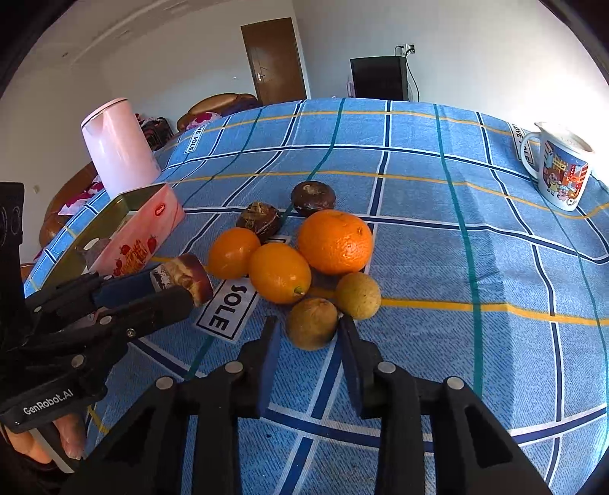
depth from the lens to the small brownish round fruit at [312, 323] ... 0.111 m
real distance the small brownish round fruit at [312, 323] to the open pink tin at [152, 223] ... 0.202 m
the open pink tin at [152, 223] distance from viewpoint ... 0.205 m
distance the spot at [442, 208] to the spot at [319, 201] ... 0.111 m
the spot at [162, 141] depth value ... 2.951 m
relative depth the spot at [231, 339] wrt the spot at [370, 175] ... -0.105 m
